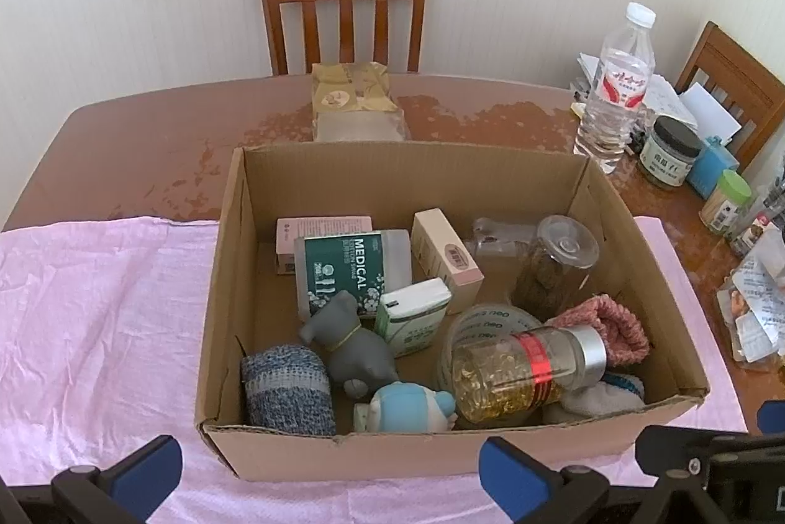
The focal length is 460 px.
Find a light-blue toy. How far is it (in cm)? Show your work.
Position in the image: (403, 405)
Endpoints: (369, 407), (454, 407)
Span in pixels = 454 − 369 = 85 px
True span ≈ 4.9 cm
Depth = focal length × true span / span in pixels = 460 × 4.9 / 85 = 26.5 cm
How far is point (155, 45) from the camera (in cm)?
93.0
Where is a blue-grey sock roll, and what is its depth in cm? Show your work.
Position in the image: (285, 380)
Endpoints: (246, 399), (329, 387)
Span in pixels = √((329 − 246)² + (399 − 387)²) = 84 px
True span ≈ 5.3 cm
Depth = focal length × true span / span in pixels = 460 × 5.3 / 84 = 29.0 cm
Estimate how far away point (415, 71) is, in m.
0.985
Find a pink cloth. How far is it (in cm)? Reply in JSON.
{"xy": [79, 346], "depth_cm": 33.8}
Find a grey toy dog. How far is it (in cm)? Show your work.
Position in the image: (361, 360)
Endpoints: (326, 364), (373, 332)
Span in pixels = √((373 − 326)² + (364 − 332)²) = 57 px
True span ≈ 3.6 cm
Depth = focal length × true span / span in pixels = 460 × 3.6 / 57 = 29.1 cm
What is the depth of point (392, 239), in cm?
31.4
